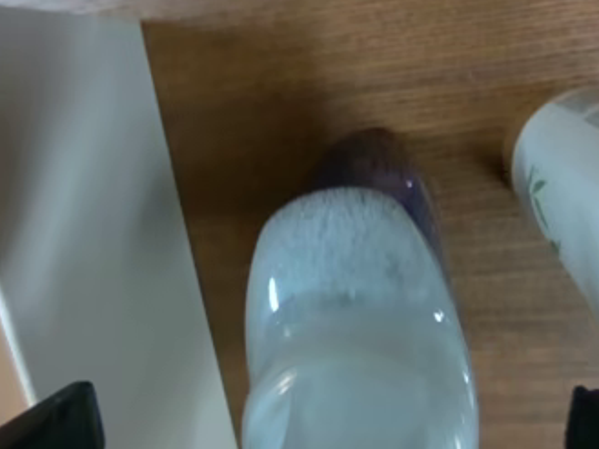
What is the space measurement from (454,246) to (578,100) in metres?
0.07

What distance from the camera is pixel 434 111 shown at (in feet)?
0.67

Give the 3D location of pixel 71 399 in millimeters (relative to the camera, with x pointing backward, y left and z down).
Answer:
(-88, 32, 25)

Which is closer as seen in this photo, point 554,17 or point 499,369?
point 554,17

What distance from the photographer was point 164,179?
0.22 meters

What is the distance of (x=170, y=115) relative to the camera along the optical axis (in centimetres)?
22.1

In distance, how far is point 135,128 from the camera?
202mm

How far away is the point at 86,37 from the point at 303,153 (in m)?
0.08

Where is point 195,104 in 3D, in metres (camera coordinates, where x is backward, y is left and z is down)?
(-0.218, 0.037, -0.044)

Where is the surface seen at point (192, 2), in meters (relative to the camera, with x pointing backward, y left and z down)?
(-0.208, 0.037, -0.078)

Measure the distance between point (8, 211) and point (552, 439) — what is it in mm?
210

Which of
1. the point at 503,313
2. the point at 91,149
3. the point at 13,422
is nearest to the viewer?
the point at 13,422

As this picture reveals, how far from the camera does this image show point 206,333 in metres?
0.24

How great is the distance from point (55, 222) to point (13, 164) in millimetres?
19

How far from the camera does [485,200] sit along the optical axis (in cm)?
20.9

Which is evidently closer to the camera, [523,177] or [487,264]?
[523,177]

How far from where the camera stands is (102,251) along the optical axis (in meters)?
0.17

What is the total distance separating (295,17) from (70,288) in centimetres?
11.5

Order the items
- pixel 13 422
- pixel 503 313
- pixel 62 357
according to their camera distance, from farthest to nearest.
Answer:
1. pixel 503 313
2. pixel 62 357
3. pixel 13 422

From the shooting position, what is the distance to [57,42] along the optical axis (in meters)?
0.16

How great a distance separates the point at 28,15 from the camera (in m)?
0.15

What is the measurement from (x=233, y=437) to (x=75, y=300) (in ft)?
0.41

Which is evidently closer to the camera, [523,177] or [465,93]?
[523,177]
